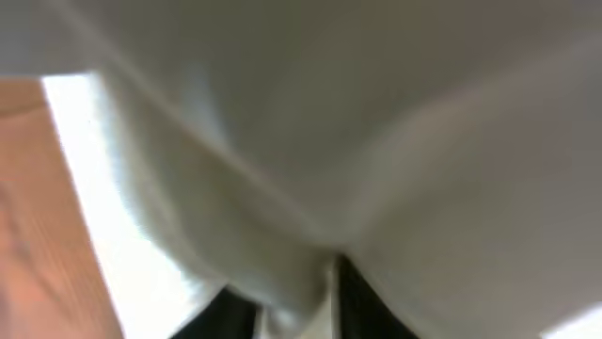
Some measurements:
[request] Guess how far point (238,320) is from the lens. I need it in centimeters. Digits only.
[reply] 6.1
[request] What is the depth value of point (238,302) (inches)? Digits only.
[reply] 2.6
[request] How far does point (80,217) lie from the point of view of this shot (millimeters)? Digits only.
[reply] 483
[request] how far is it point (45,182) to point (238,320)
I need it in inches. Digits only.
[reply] 23.9
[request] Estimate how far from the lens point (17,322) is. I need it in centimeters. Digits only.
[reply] 38.5
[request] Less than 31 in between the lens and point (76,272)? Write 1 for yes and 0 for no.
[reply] 1
